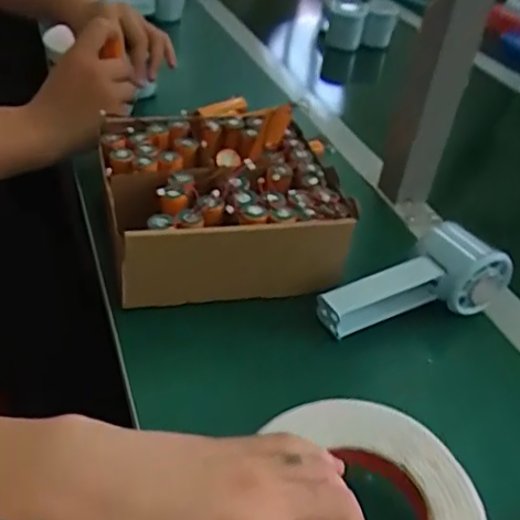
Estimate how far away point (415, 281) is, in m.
0.471
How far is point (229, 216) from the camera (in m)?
0.512
